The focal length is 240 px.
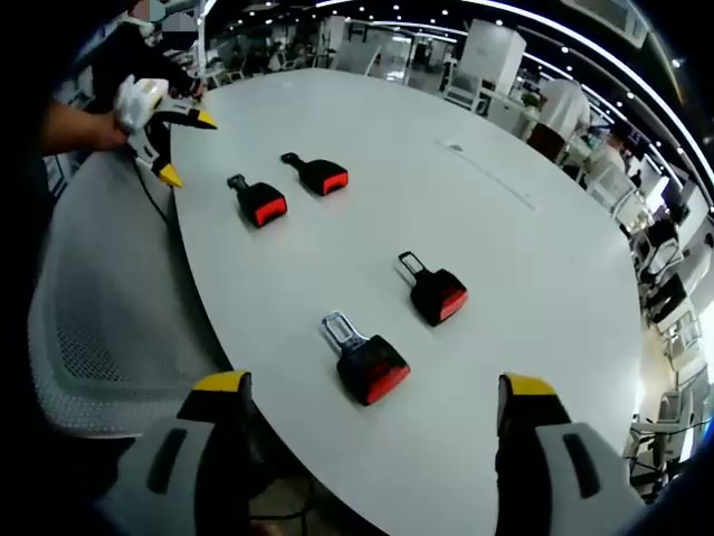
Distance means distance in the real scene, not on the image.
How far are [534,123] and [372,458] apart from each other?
338.0cm

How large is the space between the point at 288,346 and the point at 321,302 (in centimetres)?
5.5

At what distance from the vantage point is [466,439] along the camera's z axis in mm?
158

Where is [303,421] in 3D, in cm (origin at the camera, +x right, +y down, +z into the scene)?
(-4.6, 12.8, 16.5)

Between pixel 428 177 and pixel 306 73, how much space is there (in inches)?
57.14

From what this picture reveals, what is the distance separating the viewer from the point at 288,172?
0.363 metres

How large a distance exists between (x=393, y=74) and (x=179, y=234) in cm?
496.0

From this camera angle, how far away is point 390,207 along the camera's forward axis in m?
0.327

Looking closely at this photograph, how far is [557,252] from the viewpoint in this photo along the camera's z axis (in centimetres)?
32.1

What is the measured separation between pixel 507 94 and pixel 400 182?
3.915 m

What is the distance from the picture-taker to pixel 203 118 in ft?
0.888

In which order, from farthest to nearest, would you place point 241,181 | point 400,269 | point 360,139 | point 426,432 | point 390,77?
point 390,77, point 360,139, point 241,181, point 400,269, point 426,432

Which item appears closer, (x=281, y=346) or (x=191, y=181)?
(x=281, y=346)

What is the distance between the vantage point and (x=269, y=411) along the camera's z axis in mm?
166

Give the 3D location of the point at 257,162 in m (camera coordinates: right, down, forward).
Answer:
(-0.187, -0.196, 0.383)

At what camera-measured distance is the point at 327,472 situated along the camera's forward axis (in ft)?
0.456

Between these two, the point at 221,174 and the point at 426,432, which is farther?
the point at 221,174

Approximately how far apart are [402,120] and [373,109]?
0.391 ft

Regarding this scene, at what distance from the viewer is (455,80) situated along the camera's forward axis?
2211mm

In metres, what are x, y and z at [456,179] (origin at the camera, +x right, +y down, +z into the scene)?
(0.189, -0.170, 0.401)

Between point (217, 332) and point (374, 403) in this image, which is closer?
point (374, 403)

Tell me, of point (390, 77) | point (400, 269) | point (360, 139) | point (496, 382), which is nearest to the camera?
point (496, 382)

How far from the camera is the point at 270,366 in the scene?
0.191 m
